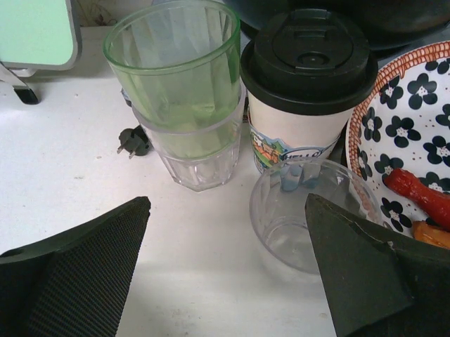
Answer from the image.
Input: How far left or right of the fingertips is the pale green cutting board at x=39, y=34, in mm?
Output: left by 191
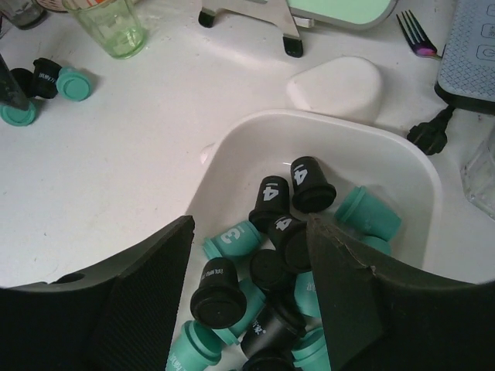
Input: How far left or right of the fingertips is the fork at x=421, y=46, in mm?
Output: right by 184
